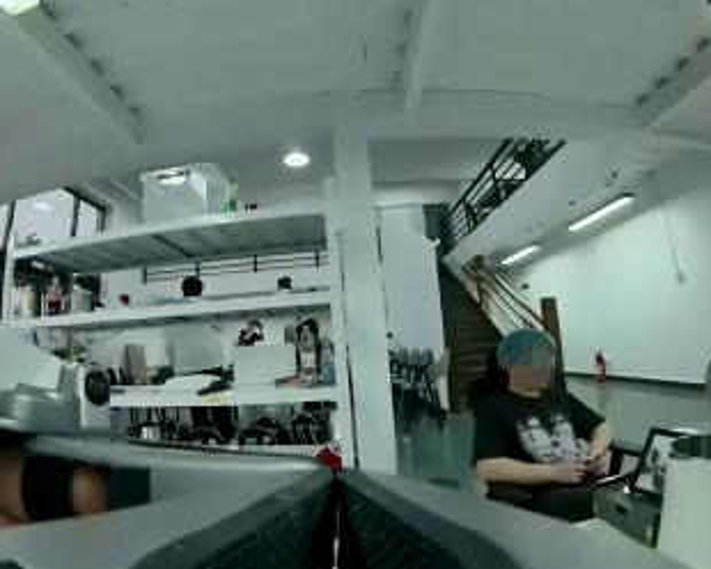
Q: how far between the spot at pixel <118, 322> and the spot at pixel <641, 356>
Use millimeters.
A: 5479 mm
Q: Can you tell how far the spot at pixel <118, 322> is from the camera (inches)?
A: 65.1 in
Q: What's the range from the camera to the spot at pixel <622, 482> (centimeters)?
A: 61.4 cm
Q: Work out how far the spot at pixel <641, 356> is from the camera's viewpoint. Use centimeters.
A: 373.9 cm
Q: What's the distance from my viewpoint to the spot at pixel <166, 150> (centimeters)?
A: 222.8 cm
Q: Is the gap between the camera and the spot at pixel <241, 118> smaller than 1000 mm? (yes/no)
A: no
